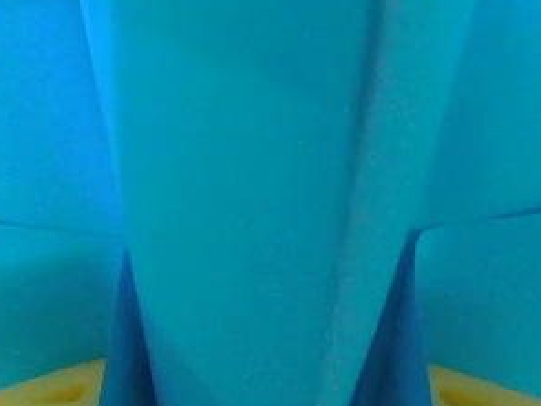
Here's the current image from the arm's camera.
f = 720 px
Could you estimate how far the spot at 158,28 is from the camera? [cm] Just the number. 7.1
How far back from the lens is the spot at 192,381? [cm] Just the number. 8.7
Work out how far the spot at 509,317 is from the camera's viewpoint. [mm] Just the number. 91
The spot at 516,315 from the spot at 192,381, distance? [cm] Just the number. 4.0
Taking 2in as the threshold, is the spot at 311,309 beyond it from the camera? Yes.
